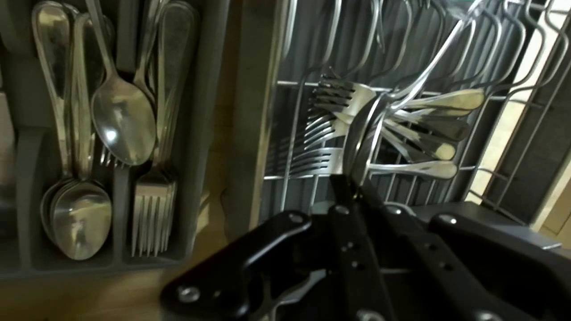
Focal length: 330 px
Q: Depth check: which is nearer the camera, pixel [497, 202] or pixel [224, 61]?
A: pixel [224, 61]
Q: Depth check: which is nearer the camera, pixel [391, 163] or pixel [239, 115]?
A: pixel [239, 115]
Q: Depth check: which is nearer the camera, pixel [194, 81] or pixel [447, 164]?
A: pixel [194, 81]
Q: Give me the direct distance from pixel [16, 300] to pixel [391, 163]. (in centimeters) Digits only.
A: 37.8
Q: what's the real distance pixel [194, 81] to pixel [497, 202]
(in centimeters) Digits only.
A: 36.4
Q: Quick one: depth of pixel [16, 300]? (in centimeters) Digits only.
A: 30.5
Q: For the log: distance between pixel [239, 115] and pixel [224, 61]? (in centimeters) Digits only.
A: 5.5
